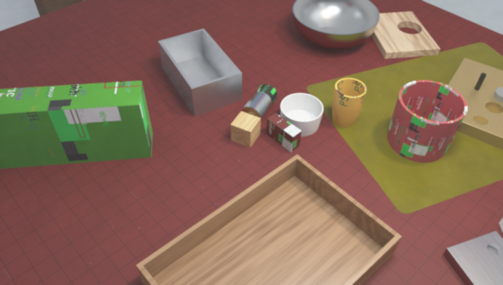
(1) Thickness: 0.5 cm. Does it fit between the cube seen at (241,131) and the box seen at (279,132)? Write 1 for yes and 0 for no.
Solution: 1
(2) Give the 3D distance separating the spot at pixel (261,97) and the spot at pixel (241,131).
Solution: 7.5 cm.
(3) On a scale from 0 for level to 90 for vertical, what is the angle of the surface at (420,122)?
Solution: 90°.
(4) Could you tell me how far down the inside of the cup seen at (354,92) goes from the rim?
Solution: 5.9 cm.
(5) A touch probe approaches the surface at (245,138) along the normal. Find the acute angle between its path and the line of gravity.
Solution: 90°.
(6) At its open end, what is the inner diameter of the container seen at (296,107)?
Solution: 6.1 cm.
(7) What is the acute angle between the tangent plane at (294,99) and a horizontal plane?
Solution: 86°.
